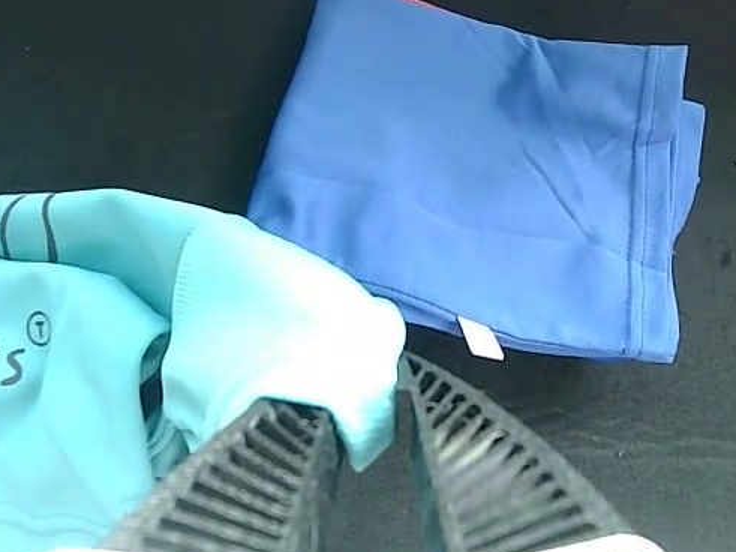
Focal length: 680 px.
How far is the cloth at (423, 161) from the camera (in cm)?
29.9
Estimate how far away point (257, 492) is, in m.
0.092
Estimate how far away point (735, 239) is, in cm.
35.0
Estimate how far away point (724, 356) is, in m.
0.329
